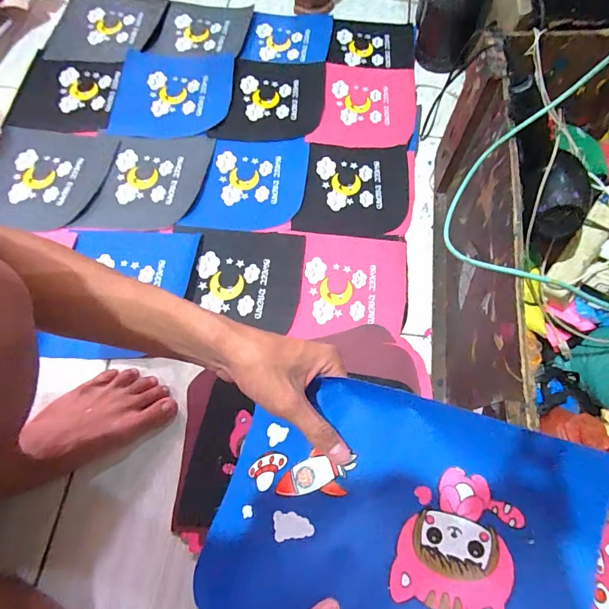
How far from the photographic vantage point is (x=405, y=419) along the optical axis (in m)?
0.308

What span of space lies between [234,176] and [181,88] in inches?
10.47

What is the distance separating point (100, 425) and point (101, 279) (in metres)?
0.259

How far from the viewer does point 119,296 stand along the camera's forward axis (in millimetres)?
345

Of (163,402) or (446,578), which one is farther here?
(163,402)

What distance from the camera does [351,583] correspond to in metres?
0.278

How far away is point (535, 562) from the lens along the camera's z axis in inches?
9.76

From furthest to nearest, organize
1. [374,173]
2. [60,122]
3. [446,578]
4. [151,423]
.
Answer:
[60,122] > [374,173] > [151,423] > [446,578]

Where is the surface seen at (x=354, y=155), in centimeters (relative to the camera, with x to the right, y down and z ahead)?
(9.6, -27.6, 72.0)

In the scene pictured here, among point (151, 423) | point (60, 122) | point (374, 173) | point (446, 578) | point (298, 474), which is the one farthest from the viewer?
point (60, 122)

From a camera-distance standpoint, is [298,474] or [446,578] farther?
[298,474]

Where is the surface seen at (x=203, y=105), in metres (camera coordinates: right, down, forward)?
(-0.196, -0.395, 0.797)

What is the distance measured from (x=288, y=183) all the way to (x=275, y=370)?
468 millimetres

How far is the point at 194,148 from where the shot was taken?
746mm

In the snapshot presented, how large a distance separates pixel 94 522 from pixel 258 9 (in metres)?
1.056

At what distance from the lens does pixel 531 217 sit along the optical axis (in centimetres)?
46.4

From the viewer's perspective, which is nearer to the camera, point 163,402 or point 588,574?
point 588,574

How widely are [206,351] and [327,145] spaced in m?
0.537

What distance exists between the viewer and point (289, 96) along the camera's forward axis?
31.16 inches

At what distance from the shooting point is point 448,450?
0.291 m

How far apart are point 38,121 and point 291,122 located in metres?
0.486

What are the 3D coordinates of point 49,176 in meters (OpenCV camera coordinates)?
(-0.451, -0.230, 0.743)

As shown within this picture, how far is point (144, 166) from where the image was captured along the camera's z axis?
0.743m
